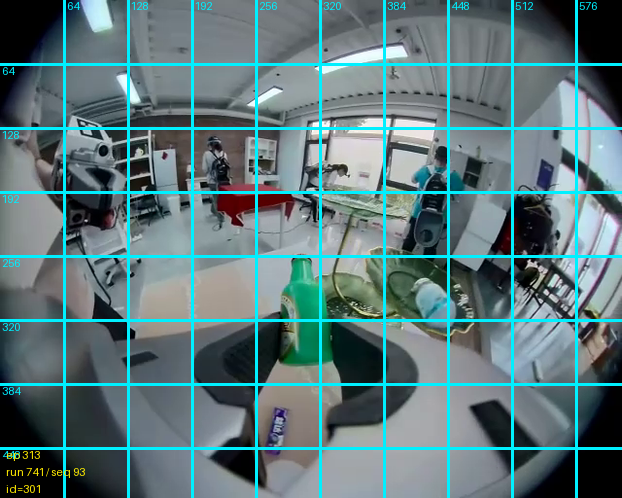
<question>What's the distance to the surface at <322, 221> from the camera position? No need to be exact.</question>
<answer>About 11 feet.</answer>
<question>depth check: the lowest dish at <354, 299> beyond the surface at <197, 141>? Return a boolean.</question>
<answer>False</answer>
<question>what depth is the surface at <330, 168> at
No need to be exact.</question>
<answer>About 8 feet.</answer>
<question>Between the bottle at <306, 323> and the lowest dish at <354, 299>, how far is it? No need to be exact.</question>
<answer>About 1 foot.</answer>
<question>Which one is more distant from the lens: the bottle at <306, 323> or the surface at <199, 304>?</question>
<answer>The surface at <199, 304>.</answer>
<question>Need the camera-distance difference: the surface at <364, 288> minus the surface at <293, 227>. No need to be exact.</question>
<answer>About -8 feet.</answer>
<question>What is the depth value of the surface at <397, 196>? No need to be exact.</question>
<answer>About 9 feet.</answer>
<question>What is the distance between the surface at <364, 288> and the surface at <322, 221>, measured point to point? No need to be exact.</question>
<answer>About 10 feet.</answer>
